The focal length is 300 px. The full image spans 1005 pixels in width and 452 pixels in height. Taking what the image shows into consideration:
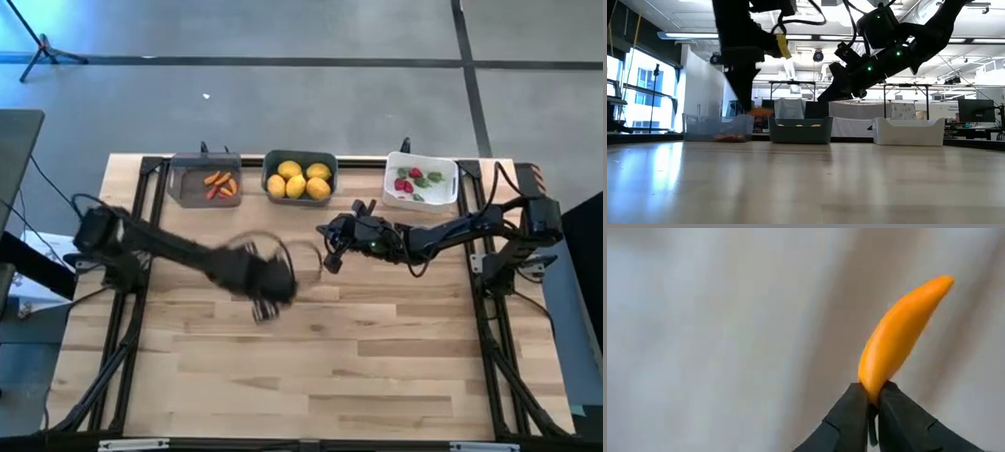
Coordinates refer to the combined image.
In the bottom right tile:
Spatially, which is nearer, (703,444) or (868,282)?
(868,282)

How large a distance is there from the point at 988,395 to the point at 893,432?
0.353 ft

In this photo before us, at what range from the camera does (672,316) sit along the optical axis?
8.39 inches

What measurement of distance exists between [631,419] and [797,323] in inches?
5.83

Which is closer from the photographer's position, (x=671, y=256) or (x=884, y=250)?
(x=884, y=250)

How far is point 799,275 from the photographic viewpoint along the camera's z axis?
0.588 feet

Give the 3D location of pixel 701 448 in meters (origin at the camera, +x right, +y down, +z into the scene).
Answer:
(-0.071, 0.075, 0.216)

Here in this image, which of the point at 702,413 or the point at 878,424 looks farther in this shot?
the point at 702,413

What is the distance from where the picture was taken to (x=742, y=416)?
20.2 centimetres

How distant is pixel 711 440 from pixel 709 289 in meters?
0.101

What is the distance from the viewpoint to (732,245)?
193mm

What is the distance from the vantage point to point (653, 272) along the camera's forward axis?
21.5cm

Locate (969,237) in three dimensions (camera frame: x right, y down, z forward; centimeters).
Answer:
(8.3, -5.2, 14.5)

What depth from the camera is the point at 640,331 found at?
0.223 m

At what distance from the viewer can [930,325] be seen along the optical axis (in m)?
0.156

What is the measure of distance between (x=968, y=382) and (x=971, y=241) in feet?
0.241

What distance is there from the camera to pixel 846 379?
0.175 meters
